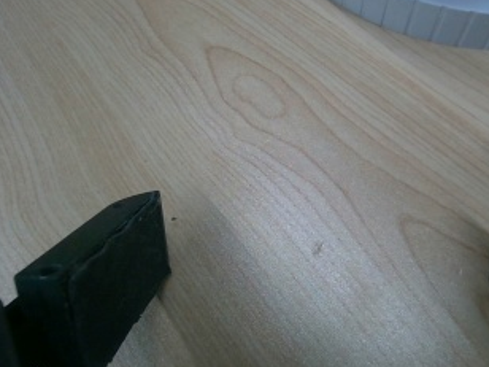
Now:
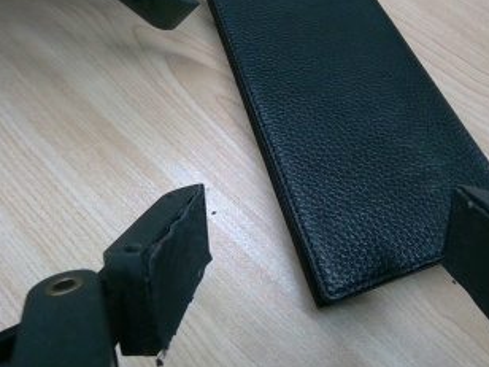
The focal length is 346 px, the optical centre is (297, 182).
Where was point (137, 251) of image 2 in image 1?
on the gripper
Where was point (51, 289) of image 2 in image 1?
on the gripper
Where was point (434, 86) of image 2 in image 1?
out of view
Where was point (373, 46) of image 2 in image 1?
out of view
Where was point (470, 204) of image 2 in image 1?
on the gripper
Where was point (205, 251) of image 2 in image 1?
on the gripper
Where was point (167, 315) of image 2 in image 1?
on the gripper
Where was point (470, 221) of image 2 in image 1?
on the gripper
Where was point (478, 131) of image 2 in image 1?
out of view
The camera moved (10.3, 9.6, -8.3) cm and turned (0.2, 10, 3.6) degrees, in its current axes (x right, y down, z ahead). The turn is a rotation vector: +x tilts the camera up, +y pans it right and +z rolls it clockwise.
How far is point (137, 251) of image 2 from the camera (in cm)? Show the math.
In image 1: it moves with the camera, so can't triangulate
Depth by eye ~ 6.4 cm
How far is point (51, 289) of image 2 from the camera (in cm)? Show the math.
In image 1: it moves with the camera, so can't triangulate
Depth by eye ~ 6.1 cm
